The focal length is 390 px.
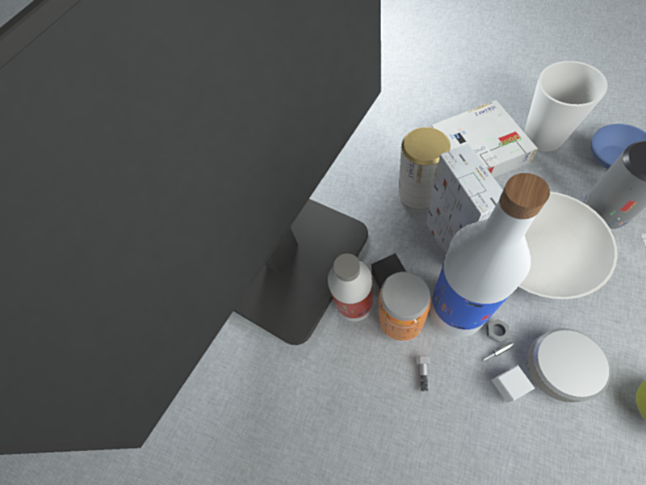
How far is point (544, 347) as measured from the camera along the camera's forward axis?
0.480 metres

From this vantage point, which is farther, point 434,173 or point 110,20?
point 434,173

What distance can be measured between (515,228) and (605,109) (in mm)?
533

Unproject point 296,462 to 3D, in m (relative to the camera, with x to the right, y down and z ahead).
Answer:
(-0.033, 0.277, 0.493)

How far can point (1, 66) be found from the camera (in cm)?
18.6

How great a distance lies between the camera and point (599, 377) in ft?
1.502

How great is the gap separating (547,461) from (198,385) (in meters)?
0.452

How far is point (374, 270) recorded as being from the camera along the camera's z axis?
553mm

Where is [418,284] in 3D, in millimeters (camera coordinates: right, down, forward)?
(111, 49, 454)

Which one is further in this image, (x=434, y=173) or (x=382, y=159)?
(x=382, y=159)

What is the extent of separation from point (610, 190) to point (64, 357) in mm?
635

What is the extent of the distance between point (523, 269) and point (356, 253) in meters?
0.273

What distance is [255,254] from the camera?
485 millimetres

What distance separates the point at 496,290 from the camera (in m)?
0.366

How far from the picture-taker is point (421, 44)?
794mm

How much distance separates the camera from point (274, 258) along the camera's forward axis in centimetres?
56.2

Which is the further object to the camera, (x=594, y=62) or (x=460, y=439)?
(x=594, y=62)
